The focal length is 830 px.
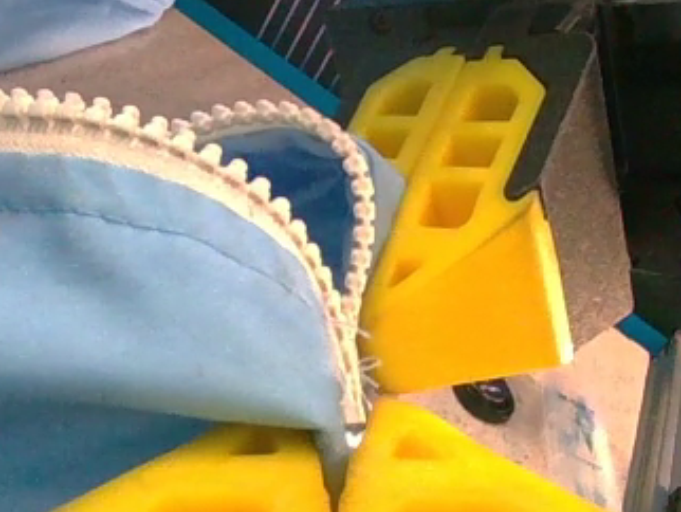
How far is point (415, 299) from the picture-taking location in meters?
0.131

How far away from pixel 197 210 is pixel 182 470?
0.027 meters

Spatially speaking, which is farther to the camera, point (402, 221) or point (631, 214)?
point (631, 214)

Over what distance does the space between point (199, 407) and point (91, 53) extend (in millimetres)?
598

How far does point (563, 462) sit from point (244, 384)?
18.58 inches

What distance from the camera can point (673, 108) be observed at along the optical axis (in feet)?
0.531

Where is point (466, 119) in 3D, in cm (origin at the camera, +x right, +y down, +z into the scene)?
(2.3, -2.5, 15.1)

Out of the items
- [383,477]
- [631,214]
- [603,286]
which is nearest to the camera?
[383,477]

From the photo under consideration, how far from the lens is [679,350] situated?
73.0 cm

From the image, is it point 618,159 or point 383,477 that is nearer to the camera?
point 383,477

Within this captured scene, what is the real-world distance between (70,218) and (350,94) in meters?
0.104

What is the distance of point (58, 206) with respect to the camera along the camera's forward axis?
9.0cm

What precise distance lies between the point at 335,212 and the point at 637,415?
55.6 centimetres

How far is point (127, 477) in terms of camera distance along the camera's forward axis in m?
0.077

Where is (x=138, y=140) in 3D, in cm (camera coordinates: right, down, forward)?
(-2.3, -1.3, 9.1)

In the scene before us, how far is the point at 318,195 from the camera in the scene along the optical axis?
114mm

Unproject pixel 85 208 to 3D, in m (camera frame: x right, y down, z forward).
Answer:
(-0.028, -0.005, 0.090)

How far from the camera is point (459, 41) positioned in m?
0.174

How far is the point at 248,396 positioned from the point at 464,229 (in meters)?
0.061

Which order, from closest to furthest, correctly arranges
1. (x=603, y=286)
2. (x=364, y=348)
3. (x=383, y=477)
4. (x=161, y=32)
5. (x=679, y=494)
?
(x=383, y=477) < (x=364, y=348) < (x=603, y=286) < (x=679, y=494) < (x=161, y=32)

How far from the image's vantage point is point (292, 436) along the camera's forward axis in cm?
8.4

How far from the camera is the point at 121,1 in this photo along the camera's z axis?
2.219 ft

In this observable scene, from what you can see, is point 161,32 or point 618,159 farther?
point 161,32
